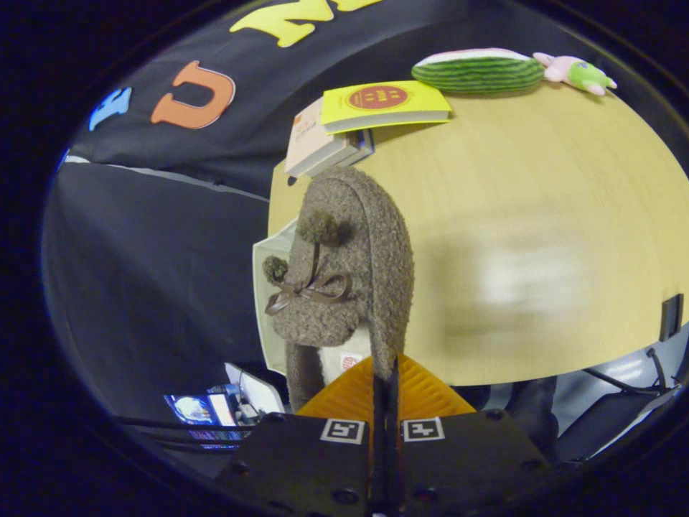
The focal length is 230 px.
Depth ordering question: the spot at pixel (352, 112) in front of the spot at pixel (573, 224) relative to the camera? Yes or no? No.
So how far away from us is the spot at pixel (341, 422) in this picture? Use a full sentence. The spot at pixel (341, 422) lies at roughly 6.4 cm from the camera.
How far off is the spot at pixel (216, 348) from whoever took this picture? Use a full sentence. The estimated depth of the spot at pixel (216, 348) from the camera is 95.6 cm.
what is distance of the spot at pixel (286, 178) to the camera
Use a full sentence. From the viewpoint of this photo, the spot at pixel (286, 178) is 79.1 cm away.
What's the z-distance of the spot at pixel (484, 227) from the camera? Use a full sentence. The spot at pixel (484, 227) sits 32.0 cm from the camera.
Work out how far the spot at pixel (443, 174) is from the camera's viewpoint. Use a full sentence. Relative to the camera, the spot at pixel (443, 174) sits at a depth of 38.6 cm.
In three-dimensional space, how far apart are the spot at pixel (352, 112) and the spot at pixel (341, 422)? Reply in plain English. Straight-line distance, the spot at pixel (352, 112) to the spot at pixel (341, 422): 52.1 cm.
